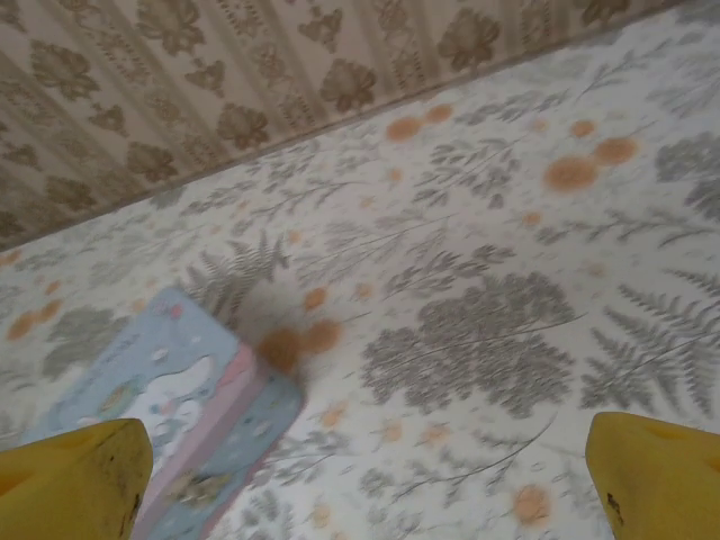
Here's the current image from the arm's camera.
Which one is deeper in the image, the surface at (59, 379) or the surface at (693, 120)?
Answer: The surface at (59, 379) is further away.
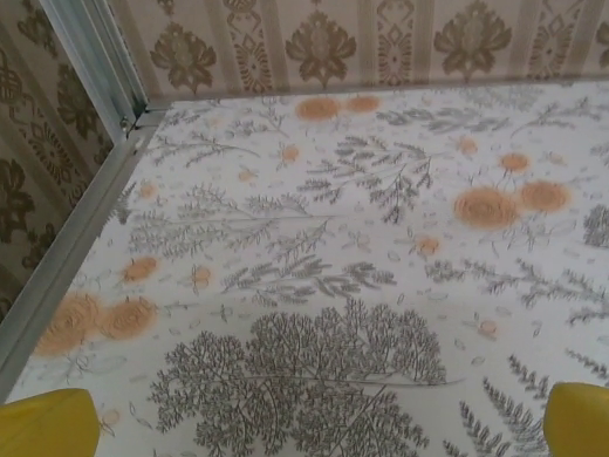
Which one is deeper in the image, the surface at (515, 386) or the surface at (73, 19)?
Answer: The surface at (73, 19) is further away.
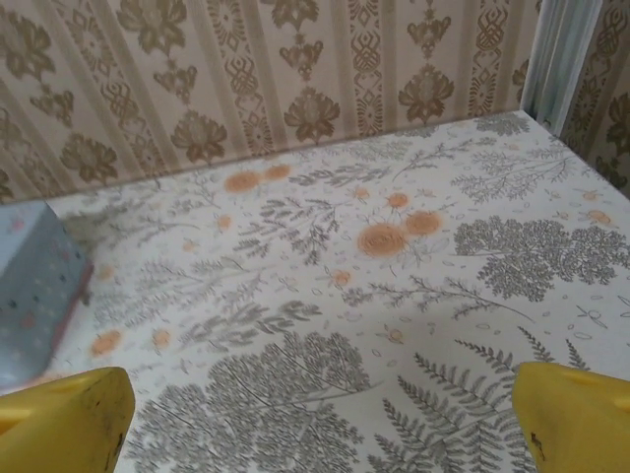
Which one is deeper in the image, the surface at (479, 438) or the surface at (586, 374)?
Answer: The surface at (479, 438) is further away.
